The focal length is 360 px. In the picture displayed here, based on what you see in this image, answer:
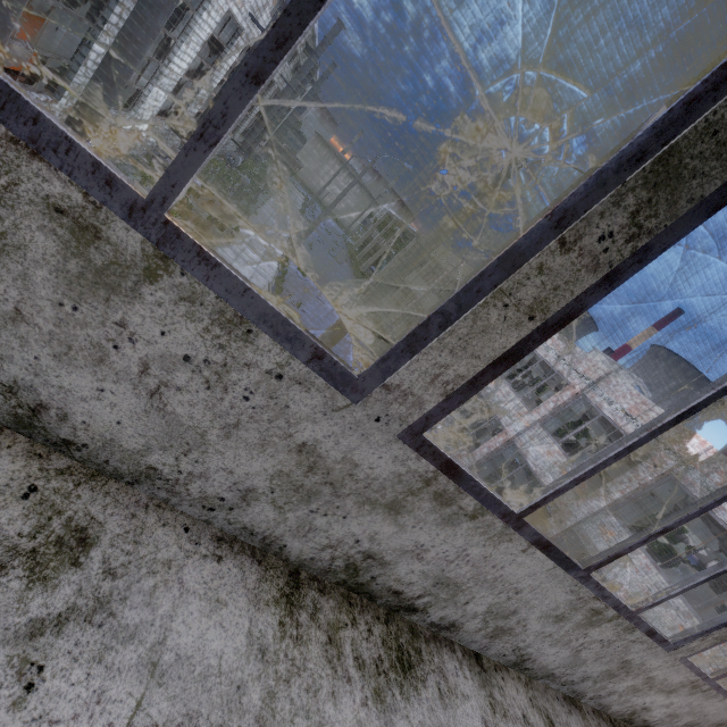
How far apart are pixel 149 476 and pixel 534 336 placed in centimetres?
141

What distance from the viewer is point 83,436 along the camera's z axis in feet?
3.88

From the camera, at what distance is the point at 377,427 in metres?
1.29

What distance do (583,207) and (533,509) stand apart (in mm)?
1260

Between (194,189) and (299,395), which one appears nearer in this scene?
(299,395)

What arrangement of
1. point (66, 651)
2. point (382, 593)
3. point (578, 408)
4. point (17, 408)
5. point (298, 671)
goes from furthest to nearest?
point (578, 408) → point (382, 593) → point (298, 671) → point (17, 408) → point (66, 651)

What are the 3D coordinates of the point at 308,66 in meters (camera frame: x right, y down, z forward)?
(-4.08, -21.97, 26.89)

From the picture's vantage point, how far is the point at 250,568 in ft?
4.78

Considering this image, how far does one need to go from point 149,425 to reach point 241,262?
17.5 m

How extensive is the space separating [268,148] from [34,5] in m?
32.1

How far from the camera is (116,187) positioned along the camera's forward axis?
0.85 metres

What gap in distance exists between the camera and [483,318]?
1.12m

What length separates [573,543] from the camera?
21.3 m

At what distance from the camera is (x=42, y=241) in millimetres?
890

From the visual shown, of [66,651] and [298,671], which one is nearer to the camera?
[66,651]

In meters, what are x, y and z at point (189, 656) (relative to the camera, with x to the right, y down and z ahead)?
(-0.53, 0.89, 1.10)

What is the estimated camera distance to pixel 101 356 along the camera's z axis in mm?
1052

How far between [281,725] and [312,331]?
17.7 meters

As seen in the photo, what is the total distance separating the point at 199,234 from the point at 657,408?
1810 centimetres

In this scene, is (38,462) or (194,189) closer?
(38,462)

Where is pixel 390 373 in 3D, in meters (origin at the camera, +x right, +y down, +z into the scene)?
(0.09, 0.03, 1.18)

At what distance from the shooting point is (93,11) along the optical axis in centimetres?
889

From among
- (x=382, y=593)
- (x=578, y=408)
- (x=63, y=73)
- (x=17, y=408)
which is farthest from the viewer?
(x=578, y=408)
